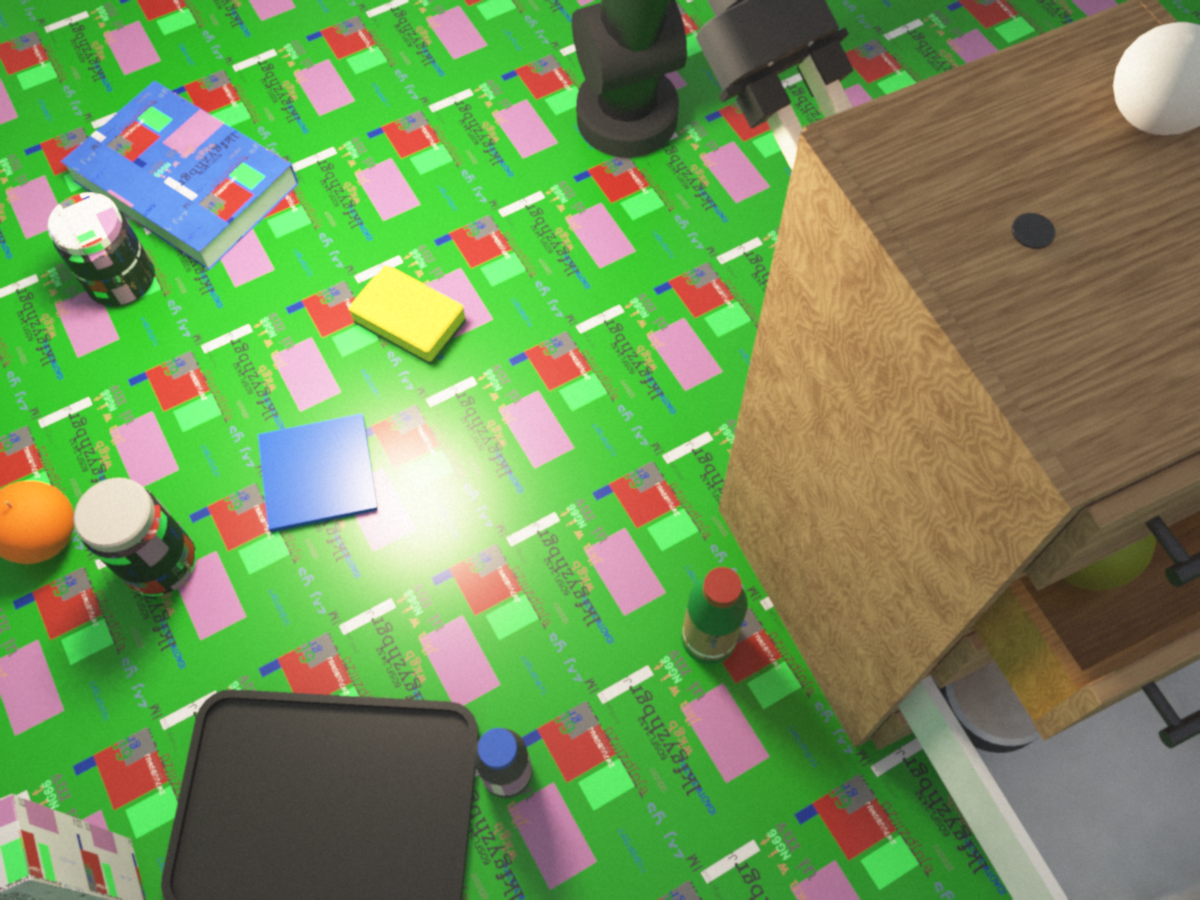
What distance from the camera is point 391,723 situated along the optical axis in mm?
1008

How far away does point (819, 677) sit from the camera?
3.320 ft

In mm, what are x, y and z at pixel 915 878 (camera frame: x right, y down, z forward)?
(260, 354, 951)

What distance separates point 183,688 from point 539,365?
45.3cm

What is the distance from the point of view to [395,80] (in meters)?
1.343

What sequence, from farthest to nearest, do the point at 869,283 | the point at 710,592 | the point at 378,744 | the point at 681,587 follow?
the point at 681,587 → the point at 378,744 → the point at 710,592 → the point at 869,283

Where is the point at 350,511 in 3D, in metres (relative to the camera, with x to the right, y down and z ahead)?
(-0.236, 0.058, 1.091)

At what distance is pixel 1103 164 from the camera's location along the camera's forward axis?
62.3 cm

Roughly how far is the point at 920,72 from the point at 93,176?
936 millimetres

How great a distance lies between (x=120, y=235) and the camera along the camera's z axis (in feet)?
3.735

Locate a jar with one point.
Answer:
(101,249)

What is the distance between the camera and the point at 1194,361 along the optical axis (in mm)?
568

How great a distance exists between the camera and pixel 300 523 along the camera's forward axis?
1.088 m

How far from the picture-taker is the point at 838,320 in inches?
26.93

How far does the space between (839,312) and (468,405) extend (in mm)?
547

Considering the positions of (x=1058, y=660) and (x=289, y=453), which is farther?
(x=289, y=453)

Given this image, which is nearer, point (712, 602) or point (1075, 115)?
point (1075, 115)

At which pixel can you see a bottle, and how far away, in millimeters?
(503,762), 896 millimeters

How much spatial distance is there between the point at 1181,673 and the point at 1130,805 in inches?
4.25
